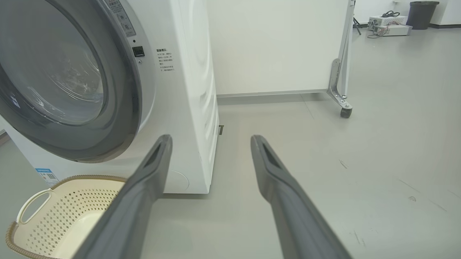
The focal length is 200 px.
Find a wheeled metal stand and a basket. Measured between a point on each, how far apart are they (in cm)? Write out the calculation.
Wheeled metal stand: at (333, 93), depth ~ 96.9 cm
Basket: at (46, 237), depth ~ 51.5 cm
Difference across the image ~ 115.9 cm
Depth difference = 96.9 - 51.5 = 45.4 cm
Distance = sqrt(difference across the image**2 + depth difference**2) = sqrt(115.9**2 + 45.4**2) = 124.5 cm
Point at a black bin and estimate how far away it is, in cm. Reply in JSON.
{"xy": [419, 7], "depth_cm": 194.7}
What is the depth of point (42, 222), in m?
0.51
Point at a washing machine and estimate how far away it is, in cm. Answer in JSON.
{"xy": [82, 107], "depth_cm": 52.3}
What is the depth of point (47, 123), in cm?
52.1
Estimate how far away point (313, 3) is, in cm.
80.9
